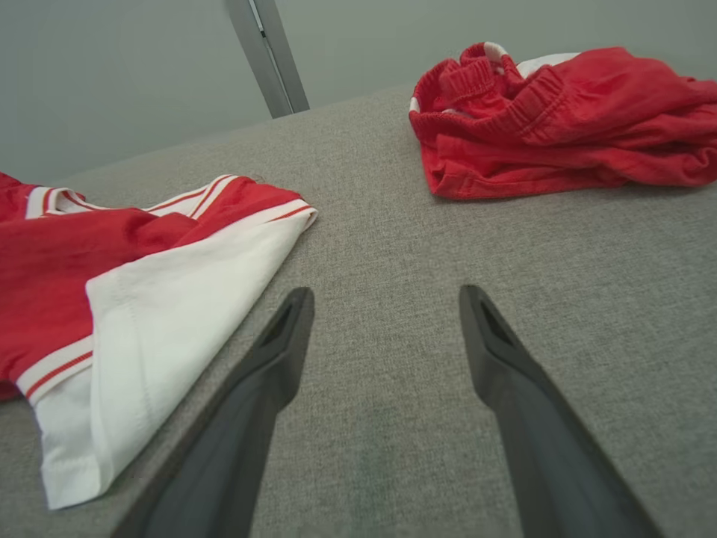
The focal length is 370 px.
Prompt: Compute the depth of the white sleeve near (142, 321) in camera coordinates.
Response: Roughly 16.8 cm from the viewpoint.

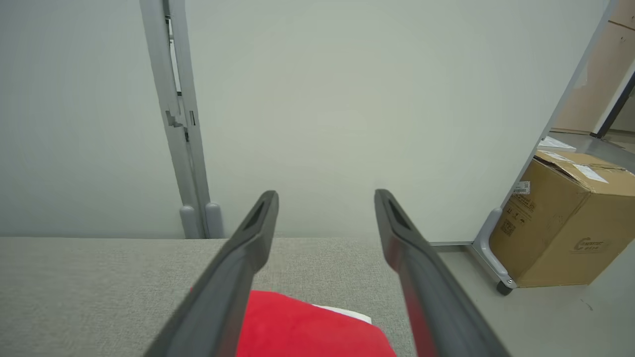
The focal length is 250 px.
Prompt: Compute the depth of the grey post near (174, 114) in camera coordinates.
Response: Roughly 49.9 cm from the viewpoint.

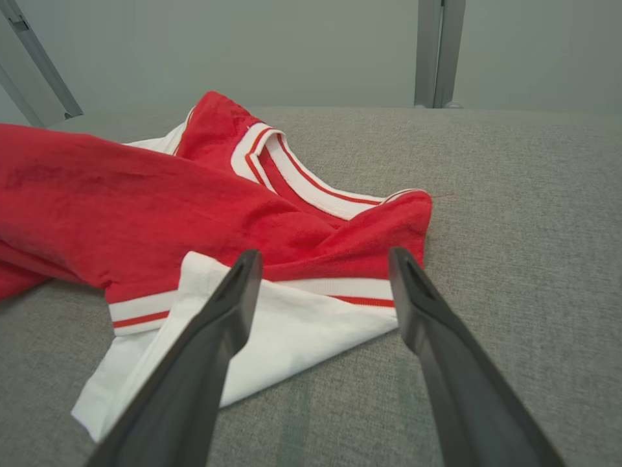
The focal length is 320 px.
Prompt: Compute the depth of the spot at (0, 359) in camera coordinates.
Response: Roughly 17.9 cm from the viewpoint.

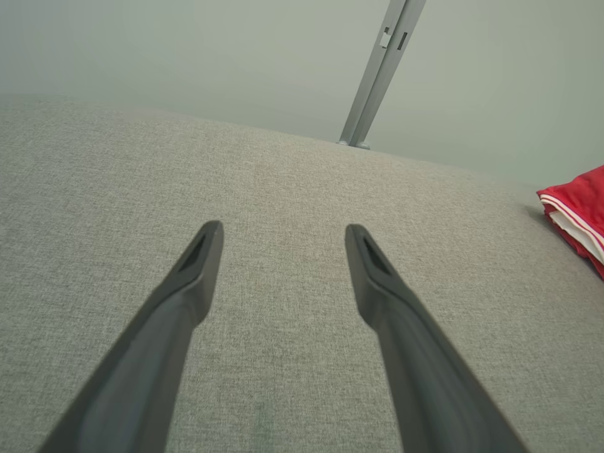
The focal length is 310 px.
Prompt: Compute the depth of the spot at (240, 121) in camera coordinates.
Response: Roughly 64.9 cm from the viewpoint.

